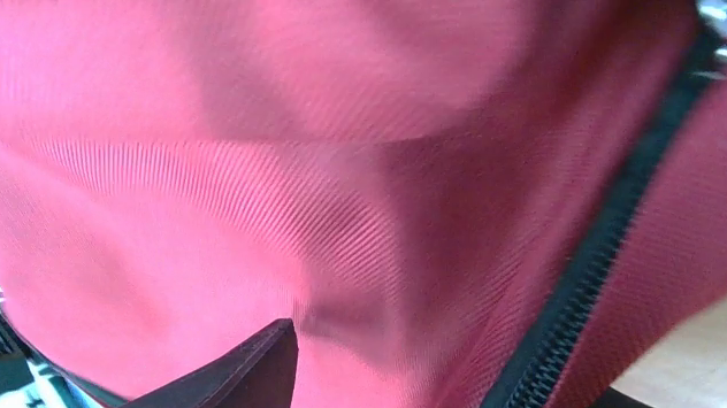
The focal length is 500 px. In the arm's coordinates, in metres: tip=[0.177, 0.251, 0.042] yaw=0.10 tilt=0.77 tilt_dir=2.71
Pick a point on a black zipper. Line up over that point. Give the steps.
Black zipper: at (586, 287)
Going straight down, the gripper lands at: (369, 332)
Error right in the picture ≈ 0.059 m
Error up in the picture ≈ 0.038 m
Picture right, in the arm's axes = (cos(yaw), sin(yaw)) = (cos(0.10), sin(0.10)) = (0.995, 0.100)
Picture up, in the arm's axes = (-sin(yaw), cos(yaw)) = (-0.100, 0.995)
Move = error right × picture right + error up × picture up = 0.059 × (0.995, 0.100) + 0.038 × (-0.100, 0.995) = (0.055, 0.044) m
Goal = tip + move = (0.177, 0.251) + (0.055, 0.044) = (0.232, 0.295) m
Length of the move = √(0.055² + 0.044²) = 0.070 m
Lined up to begin with (within 0.02 m)? 0.070 ≥ 0.02, so no
